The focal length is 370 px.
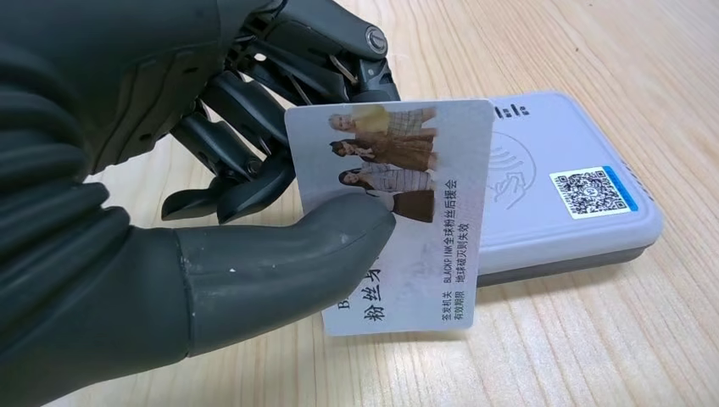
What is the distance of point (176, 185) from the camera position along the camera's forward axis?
0.644 feet

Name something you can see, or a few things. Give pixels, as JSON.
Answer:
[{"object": "card reader", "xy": [560, 183]}, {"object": "ID card", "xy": [399, 213]}]
